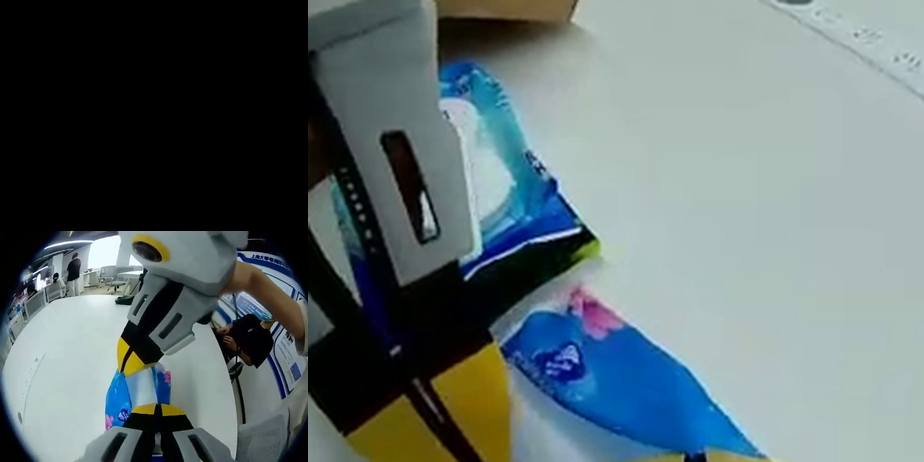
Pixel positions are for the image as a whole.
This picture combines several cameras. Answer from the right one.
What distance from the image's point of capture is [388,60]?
8.8cm

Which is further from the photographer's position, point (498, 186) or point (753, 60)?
point (753, 60)

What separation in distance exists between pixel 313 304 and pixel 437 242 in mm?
34

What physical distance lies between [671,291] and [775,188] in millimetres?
84

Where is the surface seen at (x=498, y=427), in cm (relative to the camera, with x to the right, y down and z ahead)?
(-3.4, 5.3, 11.6)

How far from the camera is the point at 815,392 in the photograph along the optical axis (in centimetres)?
17.6

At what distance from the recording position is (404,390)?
0.10 meters

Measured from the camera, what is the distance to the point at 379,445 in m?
0.10

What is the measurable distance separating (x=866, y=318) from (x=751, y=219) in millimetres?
77

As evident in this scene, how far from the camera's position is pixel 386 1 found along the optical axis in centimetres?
7.3

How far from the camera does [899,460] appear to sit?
0.15 metres

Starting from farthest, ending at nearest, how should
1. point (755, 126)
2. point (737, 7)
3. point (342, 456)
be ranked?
1. point (737, 7)
2. point (755, 126)
3. point (342, 456)

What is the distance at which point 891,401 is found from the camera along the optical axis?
16.6 cm

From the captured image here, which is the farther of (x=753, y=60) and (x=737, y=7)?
(x=737, y=7)

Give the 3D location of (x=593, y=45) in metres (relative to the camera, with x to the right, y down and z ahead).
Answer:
(-0.022, -0.143, 0.340)

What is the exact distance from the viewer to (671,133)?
0.894 ft

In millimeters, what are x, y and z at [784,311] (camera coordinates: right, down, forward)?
(76, 37, 199)

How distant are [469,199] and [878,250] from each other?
19.7 cm

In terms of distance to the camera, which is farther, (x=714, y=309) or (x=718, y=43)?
(x=718, y=43)

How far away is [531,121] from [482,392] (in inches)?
8.47

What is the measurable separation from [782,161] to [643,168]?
0.08 m

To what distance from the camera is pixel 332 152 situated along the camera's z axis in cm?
9.2

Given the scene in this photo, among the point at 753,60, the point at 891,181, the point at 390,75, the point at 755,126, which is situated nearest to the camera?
the point at 390,75
